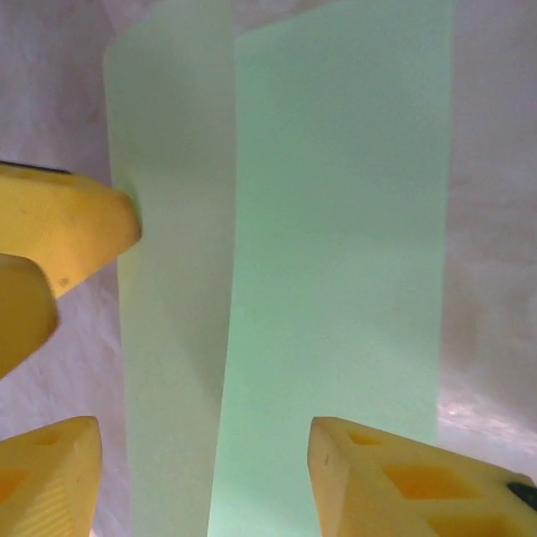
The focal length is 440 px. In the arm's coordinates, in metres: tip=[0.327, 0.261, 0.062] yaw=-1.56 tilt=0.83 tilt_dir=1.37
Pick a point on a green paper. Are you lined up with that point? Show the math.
Green paper: at (343, 83)
Spot straight below the gripper: (330, 362)
Offset right in the image: about -0.002 m
Offset up in the image: about 0.074 m
Image right, in the arm's axes = (cos(yaw), sin(yaw)) = (cos(-1.56), sin(-1.56)) = (0.011, -1.000)
Image up, in the arm's axes = (-sin(yaw), cos(yaw)) = (1.000, 0.011)
Move = offset right * image right + offset up * image up = -0.002 * (0.011, -1.000) + 0.074 * (1.000, 0.011) = (0.074, 0.003) m
Target = tip + move = (0.327, 0.261) + (0.074, 0.003) = (0.401, 0.264) m
Distance to move = sqrt(0.074^2 + 0.003^2) = 0.074 m
Lined up (within 0.02 m)? 0.074 >= 0.02, so no
